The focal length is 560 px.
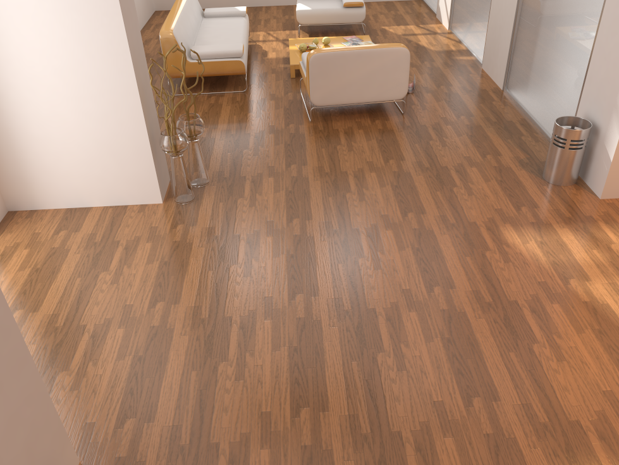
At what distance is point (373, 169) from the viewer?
14.6 feet

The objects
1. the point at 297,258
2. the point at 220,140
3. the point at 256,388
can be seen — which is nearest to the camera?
the point at 256,388

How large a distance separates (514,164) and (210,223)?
2.42 m

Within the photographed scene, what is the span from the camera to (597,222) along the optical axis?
3751 mm

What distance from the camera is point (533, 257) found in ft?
11.4

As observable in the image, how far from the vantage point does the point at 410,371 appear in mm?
2755

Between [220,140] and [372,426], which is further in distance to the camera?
[220,140]

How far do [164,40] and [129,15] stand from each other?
84.0 inches

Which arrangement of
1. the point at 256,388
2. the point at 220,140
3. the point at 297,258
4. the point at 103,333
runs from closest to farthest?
the point at 256,388
the point at 103,333
the point at 297,258
the point at 220,140

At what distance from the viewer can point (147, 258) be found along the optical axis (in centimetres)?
358

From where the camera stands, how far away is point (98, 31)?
11.2 feet

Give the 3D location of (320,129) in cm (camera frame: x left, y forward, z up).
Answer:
(-10, 511, 94)

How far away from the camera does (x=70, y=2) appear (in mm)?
3327

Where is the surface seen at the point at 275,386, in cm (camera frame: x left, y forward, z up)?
(16, 270, -74)

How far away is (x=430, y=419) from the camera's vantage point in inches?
99.2

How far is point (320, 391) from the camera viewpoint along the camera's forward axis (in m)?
2.67

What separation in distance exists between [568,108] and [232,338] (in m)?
3.24

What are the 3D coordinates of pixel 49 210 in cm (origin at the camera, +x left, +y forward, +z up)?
(189, 410, 16)

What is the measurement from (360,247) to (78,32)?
2.18m

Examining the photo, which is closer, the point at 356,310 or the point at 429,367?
the point at 429,367

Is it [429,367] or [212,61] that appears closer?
[429,367]

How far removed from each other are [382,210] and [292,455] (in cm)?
201

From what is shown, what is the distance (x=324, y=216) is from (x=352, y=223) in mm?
216
